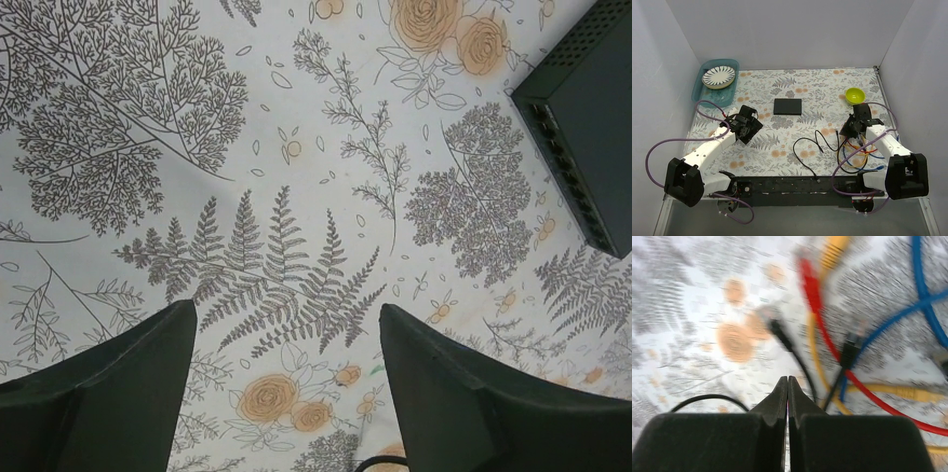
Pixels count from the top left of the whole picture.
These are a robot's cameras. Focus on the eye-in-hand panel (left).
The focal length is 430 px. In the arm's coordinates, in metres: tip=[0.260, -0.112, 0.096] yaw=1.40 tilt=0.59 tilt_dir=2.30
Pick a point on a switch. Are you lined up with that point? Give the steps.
Switch: at (590, 118)
Where the gripper would land: (227, 238)
Offset right in the picture: about 0.201 m
Offset up in the picture: about 0.055 m
Picture right, in the arm's axes = (cos(yaw), sin(yaw)) = (cos(1.40), sin(1.40)) = (0.170, 0.985)
Picture up, in the arm's axes = (-sin(yaw), cos(yaw)) = (-0.985, 0.170)
Move = offset right * picture right + offset up * picture up = 0.201 * (0.170, 0.985) + 0.055 * (-0.985, 0.170) = (-0.020, 0.207) m
New position = tip + move = (0.260, -0.112) + (-0.020, 0.207) = (0.240, 0.095) m
Distance to move = sqrt((-0.020)^2 + 0.207^2) = 0.208 m
Lined up (within 0.02 m)? 0.208 >= 0.02, so no
